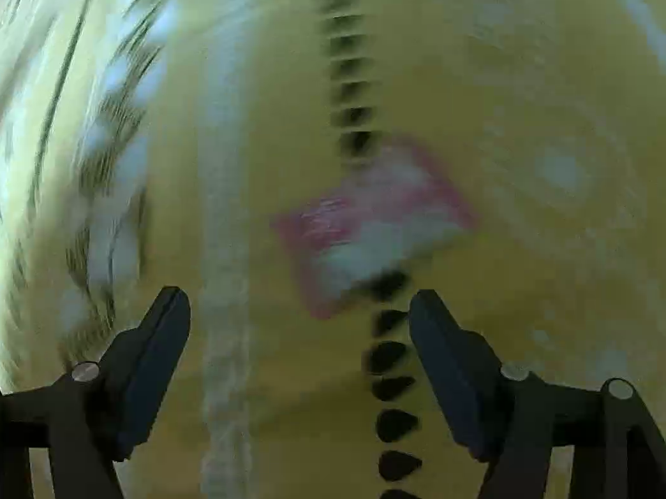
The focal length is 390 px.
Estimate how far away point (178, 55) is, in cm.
30.9
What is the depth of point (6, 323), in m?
0.291
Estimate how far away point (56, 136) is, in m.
0.353
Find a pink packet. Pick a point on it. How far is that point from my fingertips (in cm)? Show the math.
Where the fingertips would meet: at (301, 301), depth ≈ 12.9 cm
Pink packet: at (397, 208), depth ≈ 18.0 cm
Forward = object depth - fingertip depth = 18.0 - 12.9 = 5.1 cm
Right of the fingertips ≈ 4.5 cm
Down from the fingertips ≈ -3.0 cm
Distance = sqrt(forward^2 + right^2 + down^2) = sqrt(5.1^2 + 4.5^2 + (-3.0)^2) = 7.4 cm
